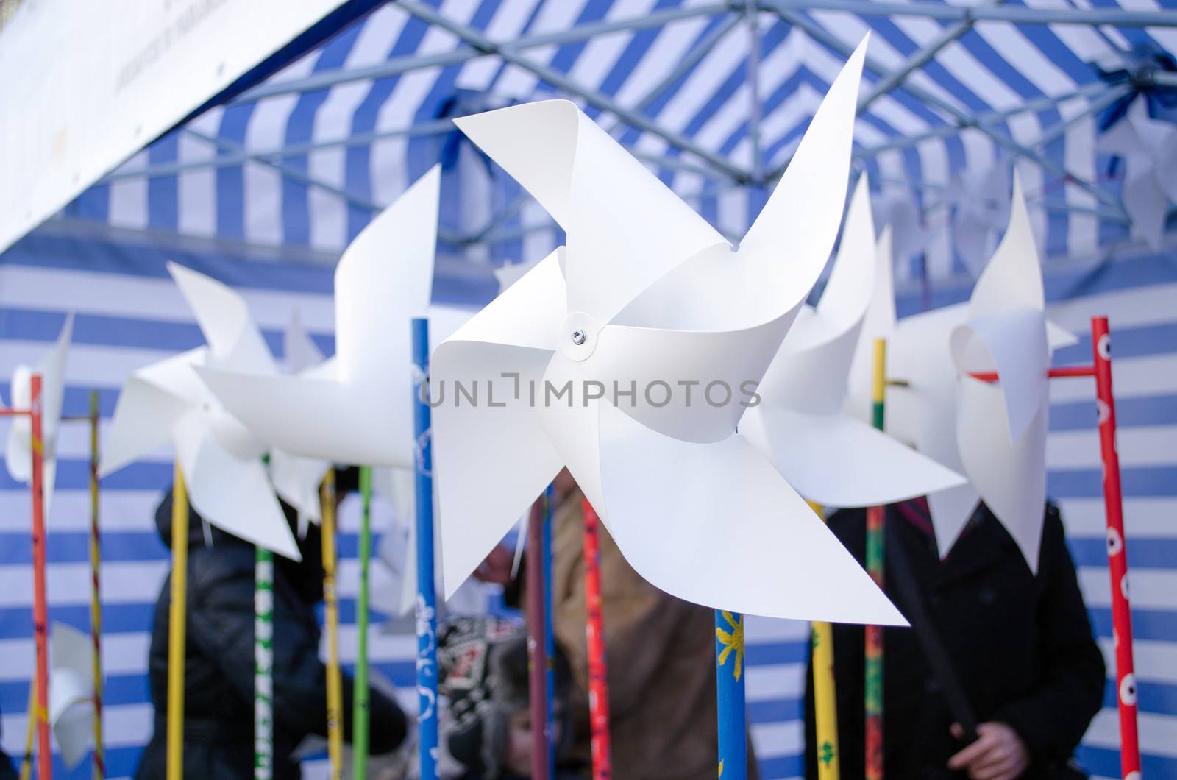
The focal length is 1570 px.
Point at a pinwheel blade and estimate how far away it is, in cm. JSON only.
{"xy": [493, 422], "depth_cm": 96.0}
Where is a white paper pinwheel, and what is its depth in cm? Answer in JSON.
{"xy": [657, 348], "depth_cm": 86.5}
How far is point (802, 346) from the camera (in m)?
1.106
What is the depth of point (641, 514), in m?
0.858
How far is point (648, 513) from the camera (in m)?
0.861
